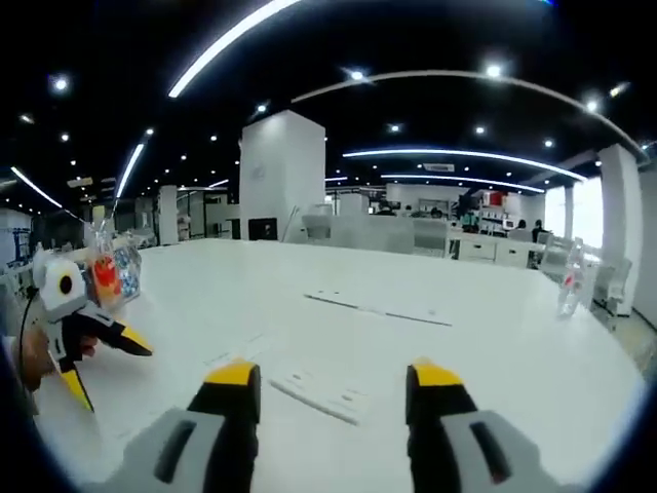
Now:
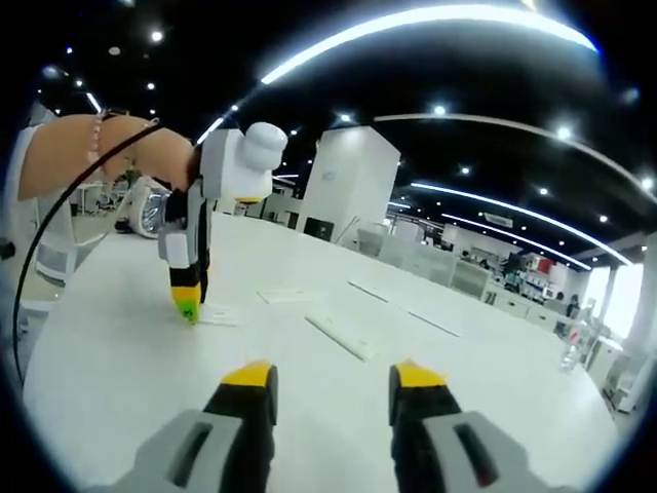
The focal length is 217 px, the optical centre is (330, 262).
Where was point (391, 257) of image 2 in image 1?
[343, 234]
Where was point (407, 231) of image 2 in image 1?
[351, 204]
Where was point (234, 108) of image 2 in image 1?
[149, 131]
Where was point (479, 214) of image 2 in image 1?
[419, 166]
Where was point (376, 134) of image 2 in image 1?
[296, 116]
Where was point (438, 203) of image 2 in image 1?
[375, 167]
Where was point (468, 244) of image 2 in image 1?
[414, 198]
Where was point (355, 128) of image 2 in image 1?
[274, 116]
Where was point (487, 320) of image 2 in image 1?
[467, 284]
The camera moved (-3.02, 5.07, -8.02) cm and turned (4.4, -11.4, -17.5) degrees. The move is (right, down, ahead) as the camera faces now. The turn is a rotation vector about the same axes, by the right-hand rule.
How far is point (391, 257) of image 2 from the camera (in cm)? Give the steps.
Match in image 1: (343, 234)
Lens distortion: small
Corrected for the turn = (343, 234) rotated by (-4.4, 11.4, 17.5) degrees = (392, 262)
Parallax in y = 262 - 257 = 5 px, too small to triangulate
Depth by eye ≈ 130.1 cm
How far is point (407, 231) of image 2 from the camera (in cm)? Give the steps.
Match in image 1: (351, 204)
Lens distortion: small
Corrected for the turn = (351, 204) rotated by (-4.4, 11.4, 17.5) degrees = (409, 235)
Parallax in y = 235 - 231 = 4 px, too small to triangulate
Depth by eye ≈ 243.0 cm
